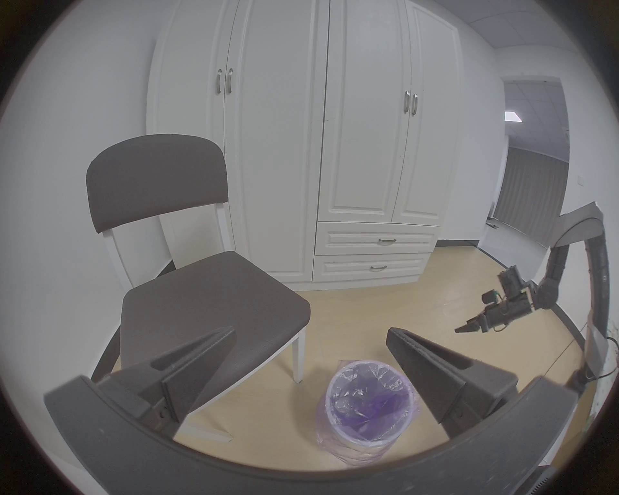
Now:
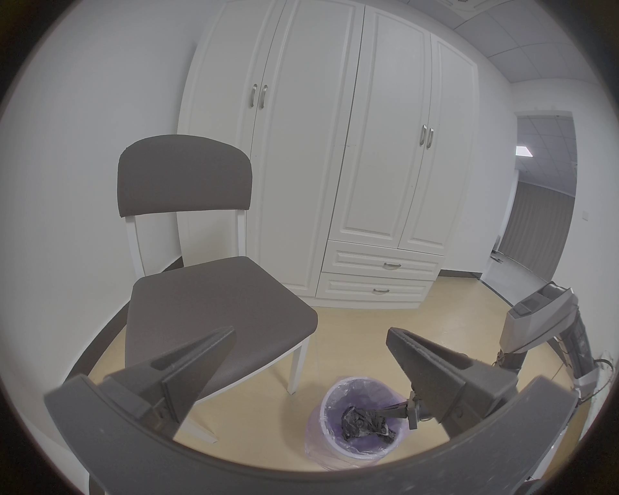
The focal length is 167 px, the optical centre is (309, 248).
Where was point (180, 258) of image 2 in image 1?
[171, 262]
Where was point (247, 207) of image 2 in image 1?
[225, 199]
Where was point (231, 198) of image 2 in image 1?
[207, 193]
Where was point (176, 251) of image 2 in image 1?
[166, 254]
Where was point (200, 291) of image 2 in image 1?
[186, 295]
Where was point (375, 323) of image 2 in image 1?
[375, 301]
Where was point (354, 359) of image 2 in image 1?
[358, 340]
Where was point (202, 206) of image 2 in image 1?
[176, 206]
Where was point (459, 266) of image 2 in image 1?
[455, 235]
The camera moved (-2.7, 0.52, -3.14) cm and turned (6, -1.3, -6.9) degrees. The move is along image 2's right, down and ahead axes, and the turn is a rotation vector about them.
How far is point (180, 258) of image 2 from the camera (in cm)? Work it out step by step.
Match in image 1: (171, 262)
Lens distortion: too large to triangulate
Depth: about 105.0 cm
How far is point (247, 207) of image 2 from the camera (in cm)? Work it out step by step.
Match in image 1: (225, 199)
Lens distortion: too large to triangulate
Depth: about 52.0 cm
